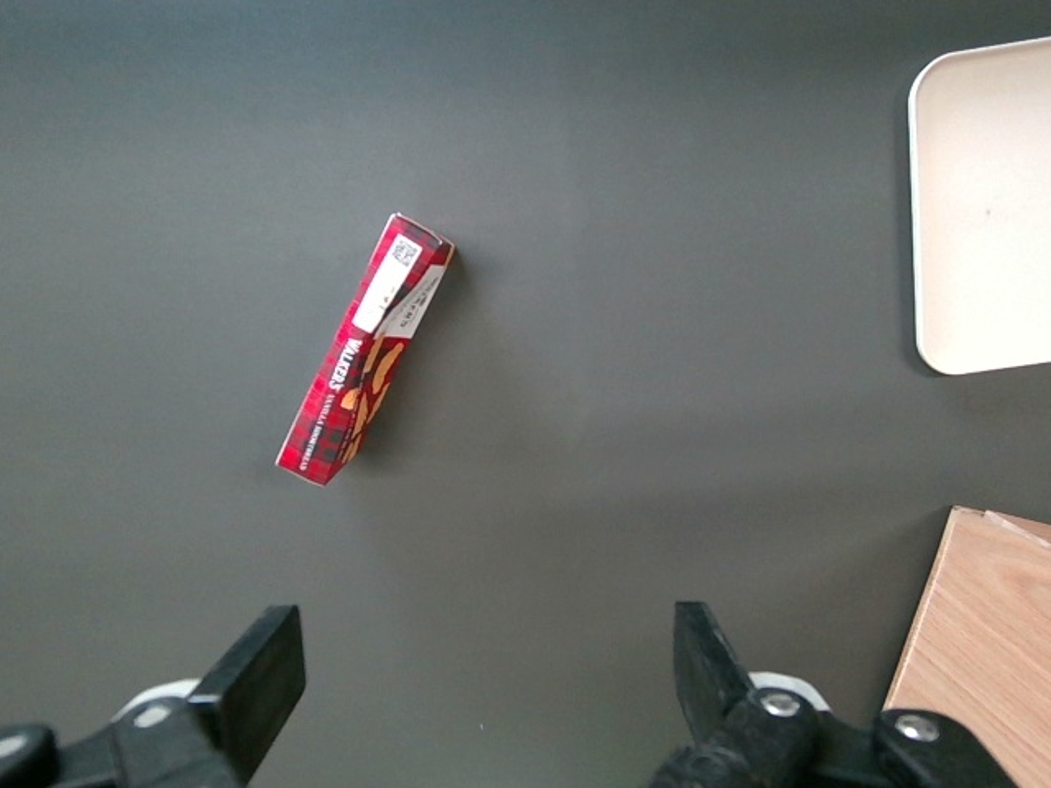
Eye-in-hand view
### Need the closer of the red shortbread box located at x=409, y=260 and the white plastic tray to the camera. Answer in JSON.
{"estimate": "red shortbread box"}

